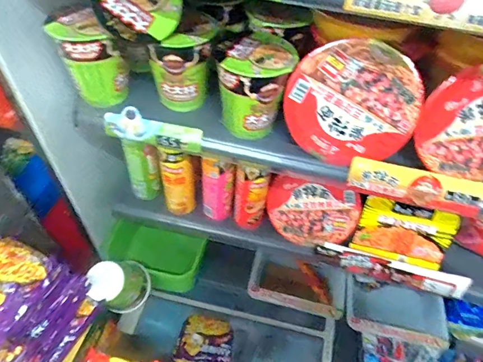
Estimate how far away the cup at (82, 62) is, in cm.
60.2
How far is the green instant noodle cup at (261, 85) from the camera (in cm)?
57.7
